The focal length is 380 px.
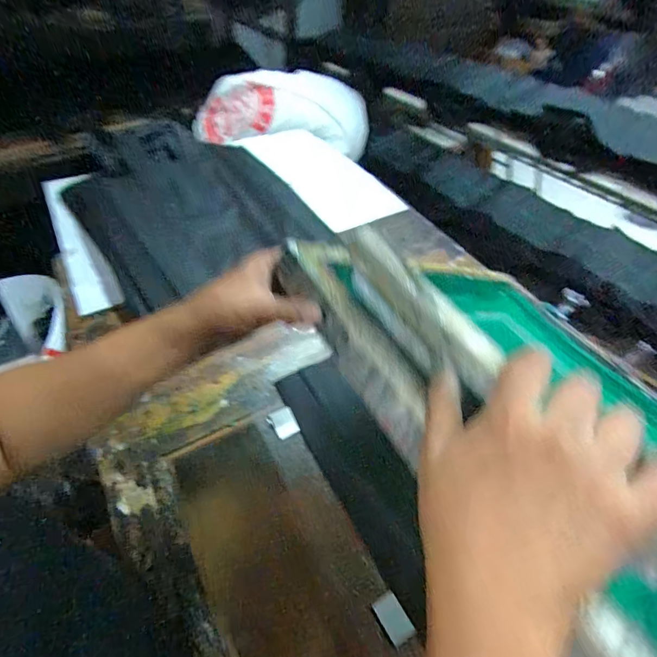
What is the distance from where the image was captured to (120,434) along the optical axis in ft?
1.676

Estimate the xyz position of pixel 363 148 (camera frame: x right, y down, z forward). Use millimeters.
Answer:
(125, -640, 1339)

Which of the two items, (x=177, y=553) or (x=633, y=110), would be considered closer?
(x=177, y=553)

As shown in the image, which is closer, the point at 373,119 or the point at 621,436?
the point at 621,436

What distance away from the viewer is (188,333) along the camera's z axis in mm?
352

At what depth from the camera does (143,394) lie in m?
0.544

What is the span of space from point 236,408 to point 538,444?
444 millimetres

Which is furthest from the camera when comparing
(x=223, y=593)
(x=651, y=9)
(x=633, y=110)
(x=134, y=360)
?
(x=633, y=110)

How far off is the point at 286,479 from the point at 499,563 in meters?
0.363

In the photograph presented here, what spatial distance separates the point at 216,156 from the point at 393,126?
0.673 metres

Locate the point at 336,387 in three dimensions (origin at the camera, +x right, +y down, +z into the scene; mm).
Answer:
(12, 87, 558)

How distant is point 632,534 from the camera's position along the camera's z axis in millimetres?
164

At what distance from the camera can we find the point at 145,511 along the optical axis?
17.96 inches

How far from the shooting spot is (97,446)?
1.635 feet

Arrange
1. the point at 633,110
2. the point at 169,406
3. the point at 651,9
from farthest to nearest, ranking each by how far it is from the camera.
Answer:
the point at 633,110
the point at 651,9
the point at 169,406

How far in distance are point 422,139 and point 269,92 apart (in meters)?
0.544

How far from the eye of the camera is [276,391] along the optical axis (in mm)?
571

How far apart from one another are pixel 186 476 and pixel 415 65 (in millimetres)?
1227

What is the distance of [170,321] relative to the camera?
13.71 inches

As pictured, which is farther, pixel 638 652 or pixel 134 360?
pixel 134 360

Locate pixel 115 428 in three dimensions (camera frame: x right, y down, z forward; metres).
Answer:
(-0.290, 0.136, 0.513)

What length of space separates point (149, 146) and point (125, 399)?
59.7 centimetres

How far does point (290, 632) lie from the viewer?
1.311 ft
